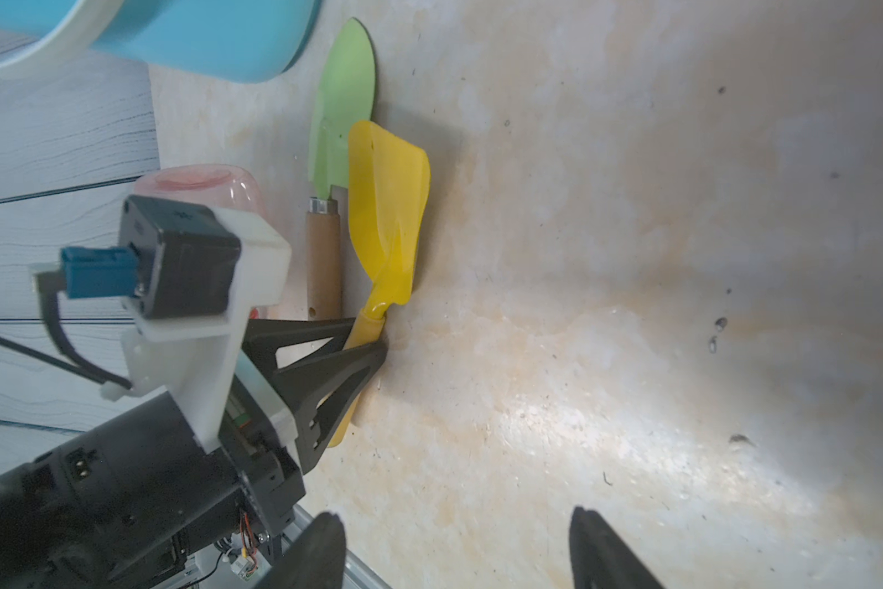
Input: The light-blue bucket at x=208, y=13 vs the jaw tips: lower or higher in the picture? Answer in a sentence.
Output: The light-blue bucket at x=208, y=13 is higher in the picture.
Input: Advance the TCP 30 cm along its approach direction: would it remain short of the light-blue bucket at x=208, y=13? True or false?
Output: false
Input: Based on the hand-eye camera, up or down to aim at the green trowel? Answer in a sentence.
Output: Shift up.
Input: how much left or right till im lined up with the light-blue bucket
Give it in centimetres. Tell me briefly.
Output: 13.8 cm left, approximately.
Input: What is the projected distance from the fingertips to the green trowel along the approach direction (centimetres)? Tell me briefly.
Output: 19.6 cm along the approach axis.
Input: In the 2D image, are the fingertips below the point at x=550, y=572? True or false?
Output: False.
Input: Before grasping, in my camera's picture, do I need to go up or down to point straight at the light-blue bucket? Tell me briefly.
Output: Should be up.
